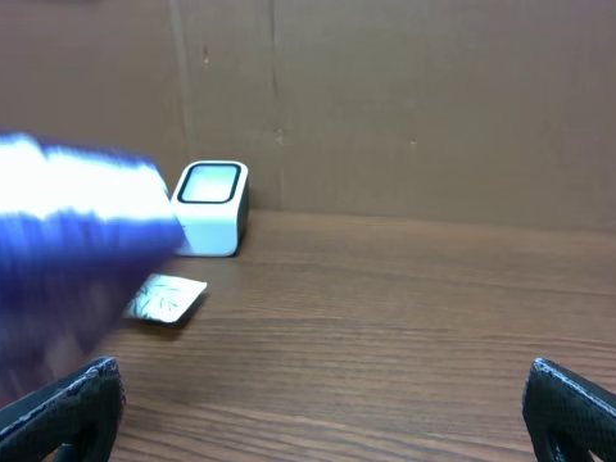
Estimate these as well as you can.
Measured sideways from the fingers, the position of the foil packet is 0.148 metres left.
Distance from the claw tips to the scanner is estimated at 0.444 metres.
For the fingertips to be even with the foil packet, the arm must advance 0.258 metres.
